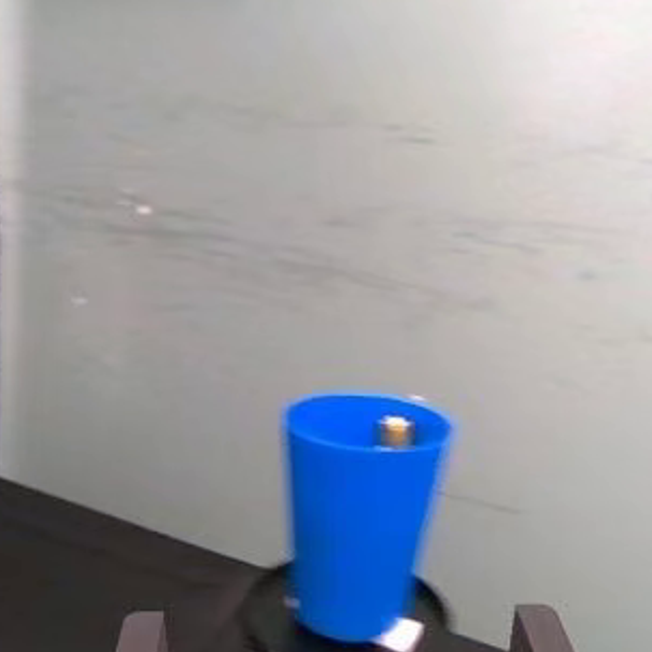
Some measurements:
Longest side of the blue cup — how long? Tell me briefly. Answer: 3.7 inches end to end.
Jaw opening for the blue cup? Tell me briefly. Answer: 1.9 inches or so.
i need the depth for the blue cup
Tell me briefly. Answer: Looks like 11.4 inches.
